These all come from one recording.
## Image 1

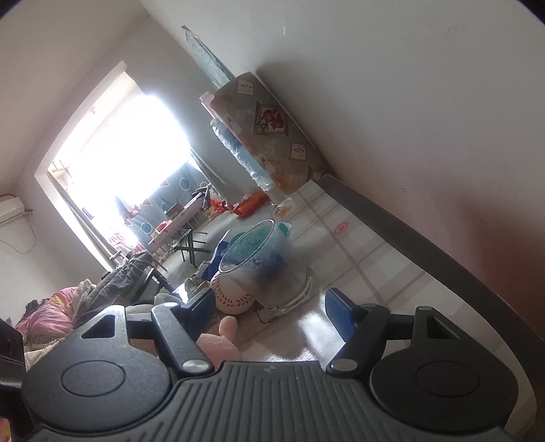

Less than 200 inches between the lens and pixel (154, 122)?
Yes.
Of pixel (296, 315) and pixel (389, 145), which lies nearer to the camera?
Pixel (296, 315).
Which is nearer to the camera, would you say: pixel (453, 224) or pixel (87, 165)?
Pixel (453, 224).
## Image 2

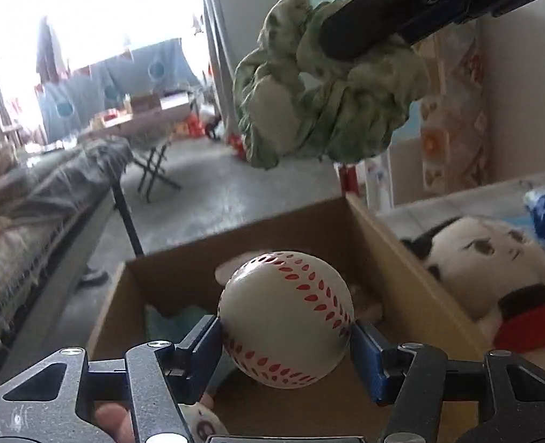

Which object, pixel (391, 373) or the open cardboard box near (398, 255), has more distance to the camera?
The open cardboard box near (398, 255).
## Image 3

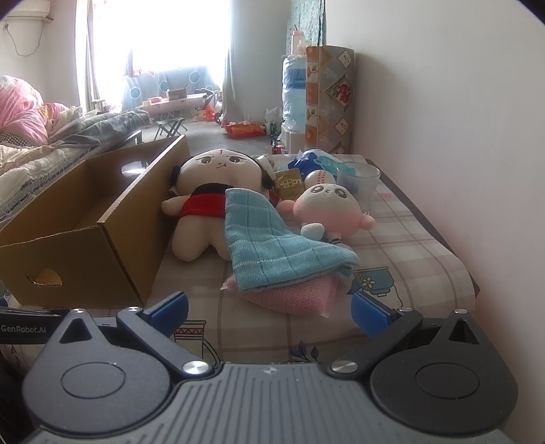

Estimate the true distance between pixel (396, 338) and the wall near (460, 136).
23.0 inches.
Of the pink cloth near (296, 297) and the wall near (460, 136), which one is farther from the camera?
The wall.
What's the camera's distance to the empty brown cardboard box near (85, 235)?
7.7 inches.
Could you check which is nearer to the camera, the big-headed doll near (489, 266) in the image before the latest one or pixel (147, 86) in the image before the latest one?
The big-headed doll near (489, 266) in the image before the latest one.
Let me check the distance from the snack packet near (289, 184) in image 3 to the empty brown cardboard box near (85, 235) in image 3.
12.8 inches.
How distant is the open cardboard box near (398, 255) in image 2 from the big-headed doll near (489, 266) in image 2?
3.0 inches.
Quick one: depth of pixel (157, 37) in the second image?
129.3 inches.
